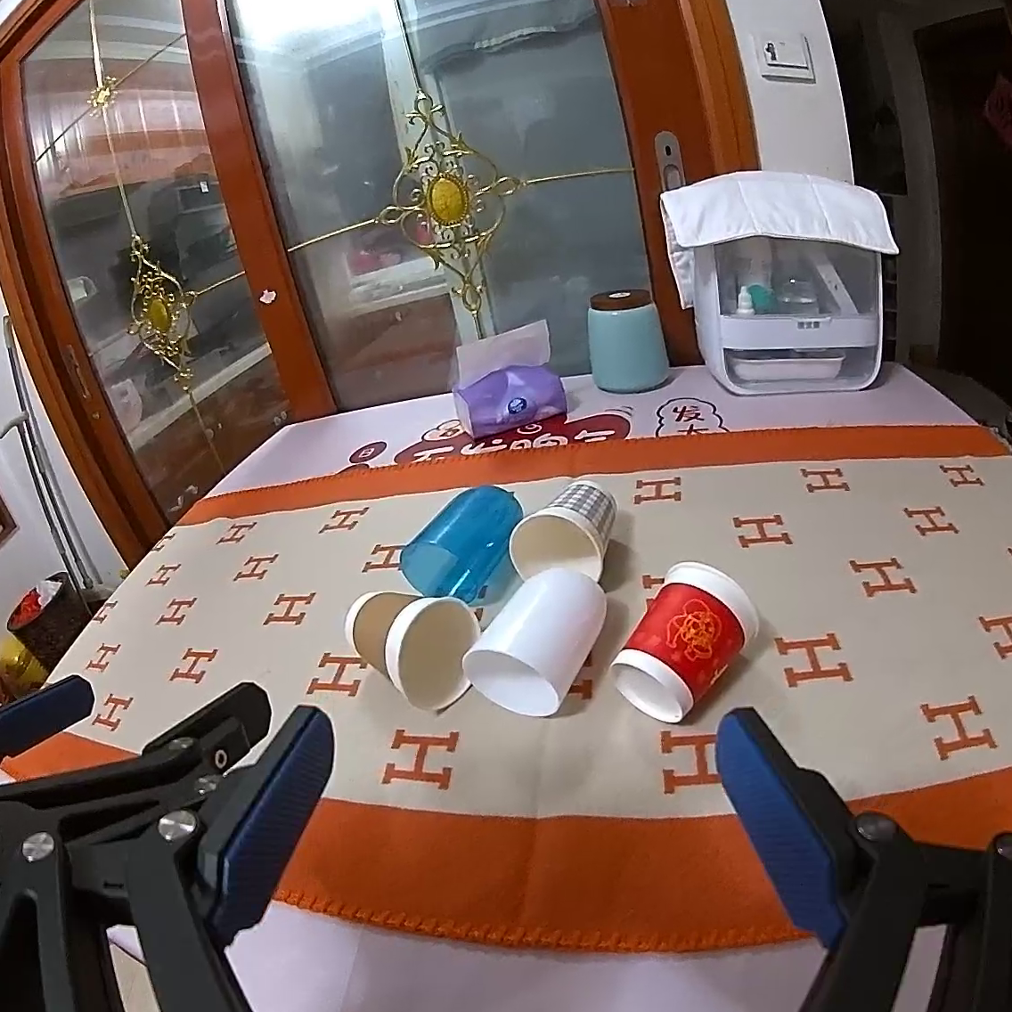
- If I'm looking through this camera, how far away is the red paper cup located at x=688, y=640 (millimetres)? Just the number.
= 289
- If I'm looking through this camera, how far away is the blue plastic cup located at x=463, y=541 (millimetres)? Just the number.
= 414
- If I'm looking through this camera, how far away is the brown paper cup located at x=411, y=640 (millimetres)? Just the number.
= 325
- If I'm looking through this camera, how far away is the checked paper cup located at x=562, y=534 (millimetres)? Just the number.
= 397
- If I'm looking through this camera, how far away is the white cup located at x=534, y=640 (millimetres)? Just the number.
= 315
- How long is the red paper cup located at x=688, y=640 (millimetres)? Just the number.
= 96
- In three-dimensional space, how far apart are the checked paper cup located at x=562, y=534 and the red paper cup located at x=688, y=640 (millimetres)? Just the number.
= 140
